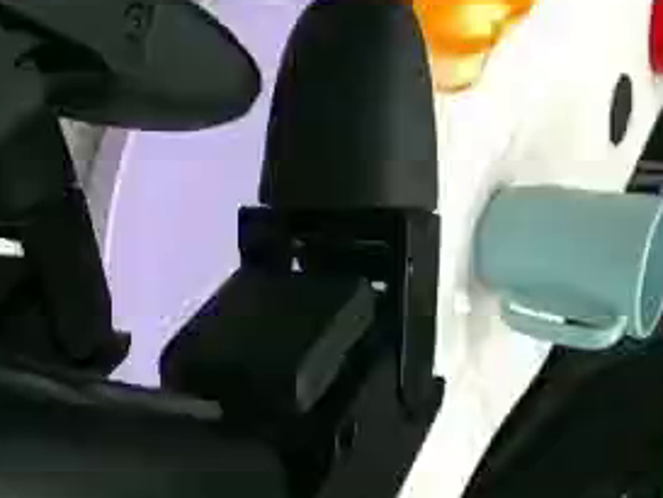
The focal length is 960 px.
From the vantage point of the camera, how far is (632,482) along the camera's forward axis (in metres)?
0.945

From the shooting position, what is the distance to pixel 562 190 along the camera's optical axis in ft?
1.758

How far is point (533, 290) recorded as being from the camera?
0.516m

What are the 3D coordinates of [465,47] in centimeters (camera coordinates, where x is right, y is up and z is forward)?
(6.0, 9.2, 43.5)

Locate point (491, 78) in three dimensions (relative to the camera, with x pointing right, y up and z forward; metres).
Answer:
(0.087, 0.093, 0.523)

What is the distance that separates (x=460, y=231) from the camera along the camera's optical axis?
1.693 ft

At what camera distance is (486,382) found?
0.571 meters

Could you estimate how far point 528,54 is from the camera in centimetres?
56.5

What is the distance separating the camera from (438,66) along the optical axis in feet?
1.441

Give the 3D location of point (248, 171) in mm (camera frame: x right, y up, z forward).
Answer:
(-29, 27, 332)

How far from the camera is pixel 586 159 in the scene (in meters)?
0.699

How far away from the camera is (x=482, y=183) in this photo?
20.89 inches
